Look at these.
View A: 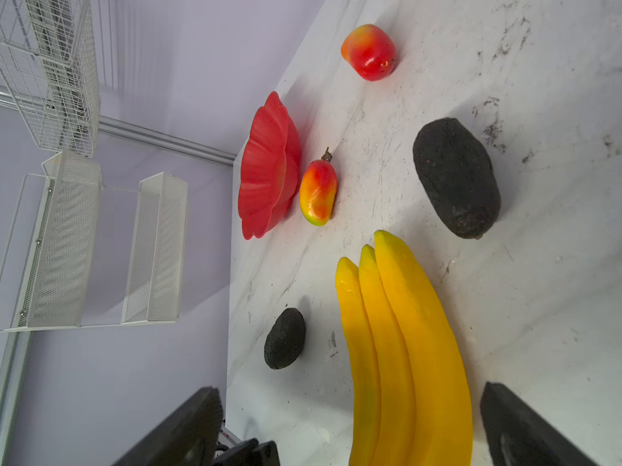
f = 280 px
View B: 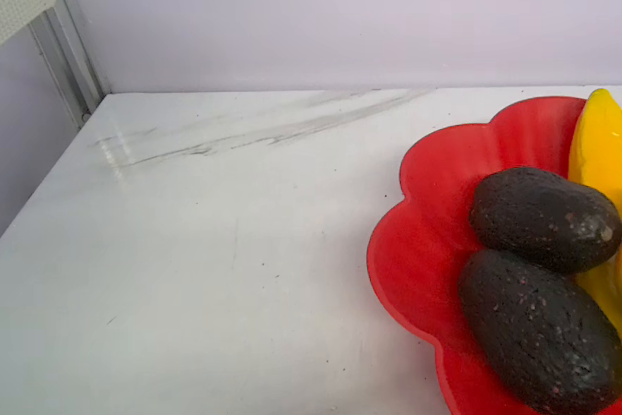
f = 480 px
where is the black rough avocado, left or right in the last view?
Right.
